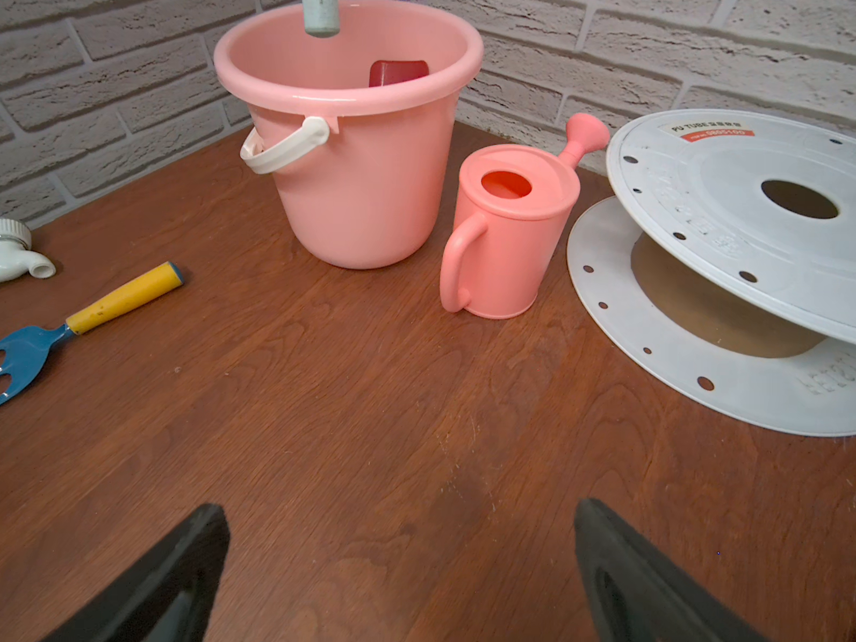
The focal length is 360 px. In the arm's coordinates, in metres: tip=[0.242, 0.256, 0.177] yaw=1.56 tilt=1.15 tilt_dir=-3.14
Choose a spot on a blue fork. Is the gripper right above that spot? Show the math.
Blue fork: pixel (27, 348)
Going straight down, the gripper lands at: (409, 588)
Gap right in the image ≈ -0.350 m
Gap up in the image ≈ 0.164 m
Image right, in the arm's axes = (cos(yaw), sin(yaw)) = (cos(1.56), sin(1.56)) = (0.011, 1.000)
Image up, in the arm's axes = (-sin(yaw), cos(yaw)) = (-1.000, 0.011)
Move = gap right × image right + gap up × image up = -0.350 × (0.011, 1.000) + 0.164 × (-1.000, 0.011) = (-0.168, -0.348) m
Target = tip + move = (0.242, 0.256) + (-0.168, -0.348) = (0.074, -0.092) m
Length of the move = √((-0.168)² + (-0.348)²) = 0.386 m
Lined up (within 0.02 m)? 0.386 ≥ 0.02, so no
